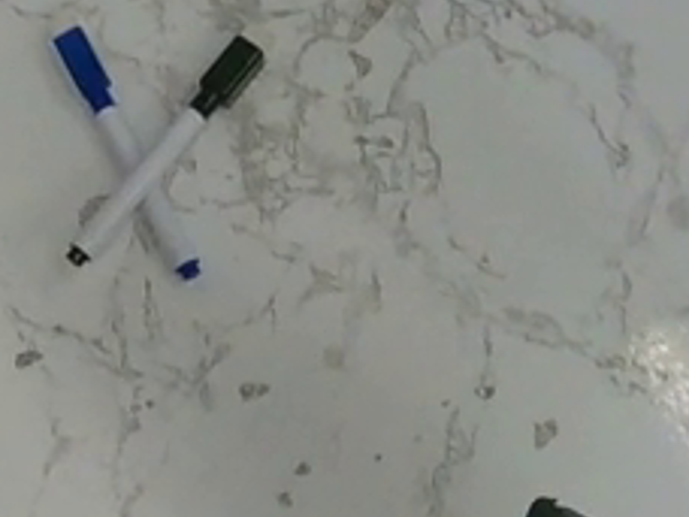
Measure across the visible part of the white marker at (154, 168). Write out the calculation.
Physical span ≈ 10.2 cm
Endpoints: (78, 264), (252, 47)
Apparent span = √((252 − 78)² + (264 − 47)²) = 278 px
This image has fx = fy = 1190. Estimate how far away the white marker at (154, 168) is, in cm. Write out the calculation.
Distance from the camera = focal length × physical span / apparent span = 1190 × 10.2 / 278 = 43.7 cm
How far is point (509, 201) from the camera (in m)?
0.427
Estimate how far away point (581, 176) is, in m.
0.425
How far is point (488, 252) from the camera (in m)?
0.427
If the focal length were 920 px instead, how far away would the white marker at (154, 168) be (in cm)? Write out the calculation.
Distance from the camera = focal length × physical span / apparent span = 920 × 10.2 / 278 = 33.8 cm
